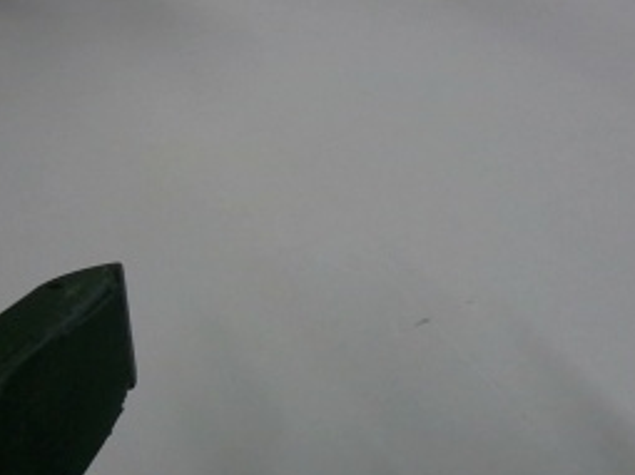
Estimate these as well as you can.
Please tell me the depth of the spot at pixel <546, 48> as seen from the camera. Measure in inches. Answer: It's roughly 12.0 inches from the lens.
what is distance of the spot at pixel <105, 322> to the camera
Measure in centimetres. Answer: Somewhere near 8.0 centimetres.
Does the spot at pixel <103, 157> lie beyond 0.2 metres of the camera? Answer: Yes.
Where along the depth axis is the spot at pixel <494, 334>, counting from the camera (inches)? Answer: Roughly 6.8 inches from the viewpoint.
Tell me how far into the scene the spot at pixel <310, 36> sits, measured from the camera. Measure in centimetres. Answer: The spot at pixel <310, 36> sits about 31.9 centimetres away.
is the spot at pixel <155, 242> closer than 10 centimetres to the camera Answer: No.
